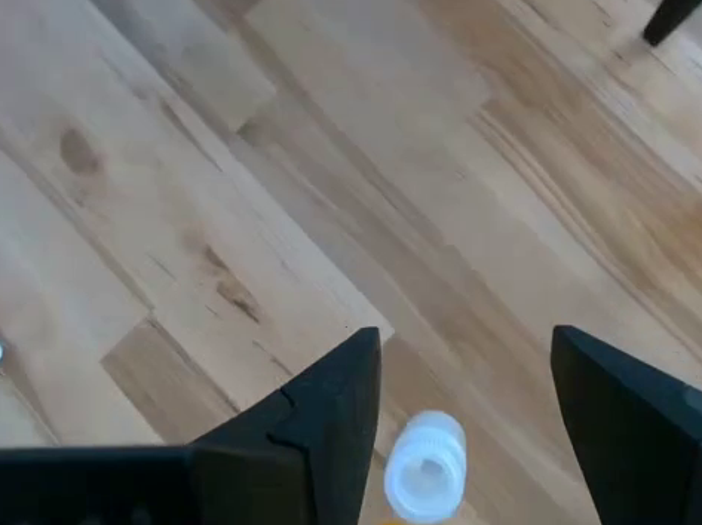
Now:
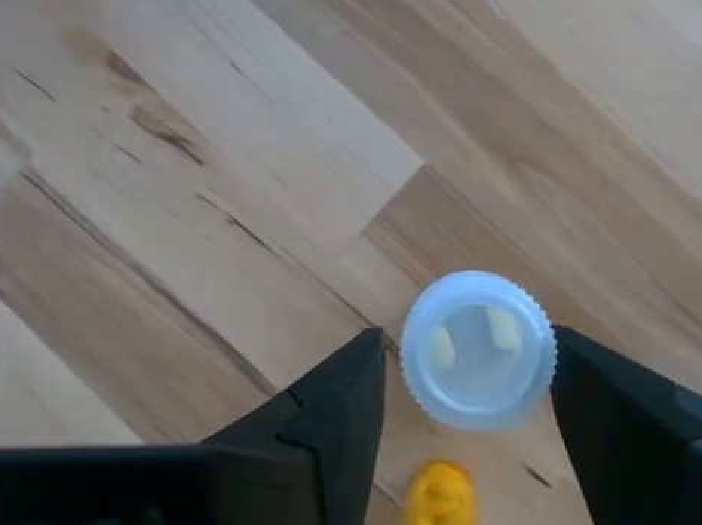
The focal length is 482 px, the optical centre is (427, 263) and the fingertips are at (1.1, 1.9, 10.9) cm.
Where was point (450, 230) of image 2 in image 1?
[416, 383]
